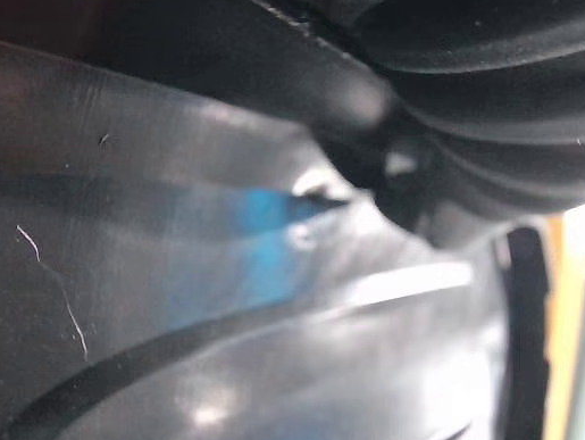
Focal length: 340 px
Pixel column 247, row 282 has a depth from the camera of 104 millimetres.
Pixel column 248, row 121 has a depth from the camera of 82 millimetres.
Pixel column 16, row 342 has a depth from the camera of 61 millimetres.
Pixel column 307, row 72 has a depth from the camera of 83 millimetres.
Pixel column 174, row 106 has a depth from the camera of 70 millimetres.
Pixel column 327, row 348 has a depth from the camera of 119 millimetres.
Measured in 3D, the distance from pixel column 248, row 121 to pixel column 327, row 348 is 81 millimetres.
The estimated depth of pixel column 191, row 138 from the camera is 75 millimetres.
